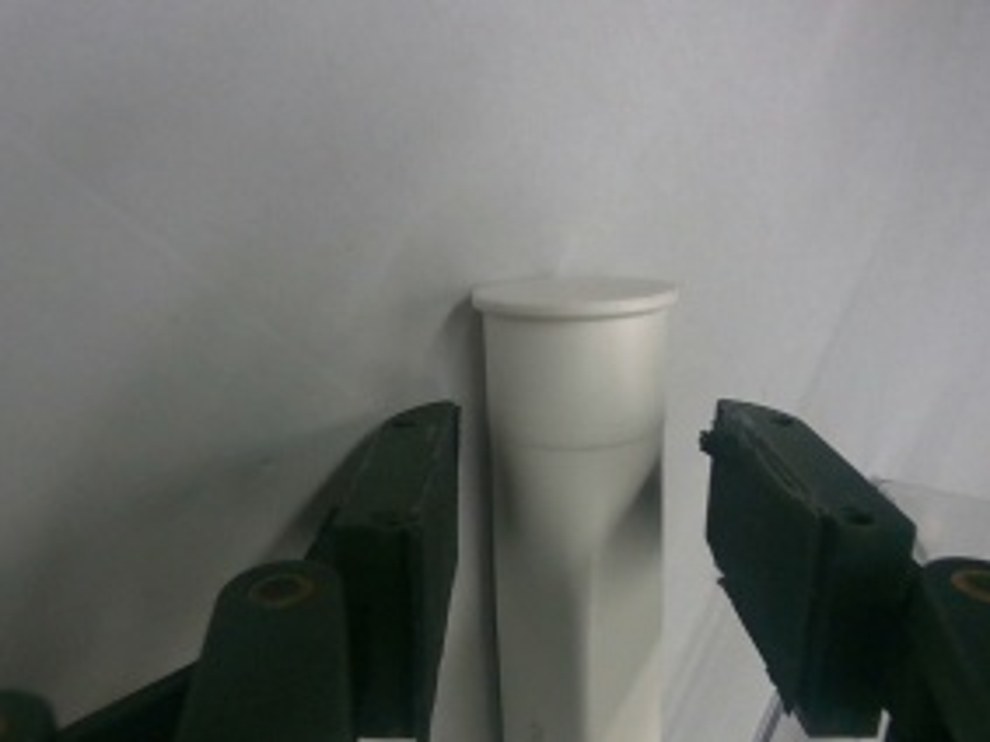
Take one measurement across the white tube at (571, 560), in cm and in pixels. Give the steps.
Real size ≈ 2.1 cm
Endpoints: (495, 560), (662, 560)
Size in pixels = 662 - 495 = 167 px
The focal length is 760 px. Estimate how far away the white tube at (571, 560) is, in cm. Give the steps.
Depth = focal length × real size / size in pixels = 760 × 2.1 / 167 = 9.6 cm
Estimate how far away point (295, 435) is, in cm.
9.4
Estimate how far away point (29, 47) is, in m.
0.071
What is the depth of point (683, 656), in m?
0.156
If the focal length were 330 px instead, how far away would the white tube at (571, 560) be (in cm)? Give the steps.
Depth = focal length × real size / size in pixels = 330 × 2.1 / 167 = 4.1 cm
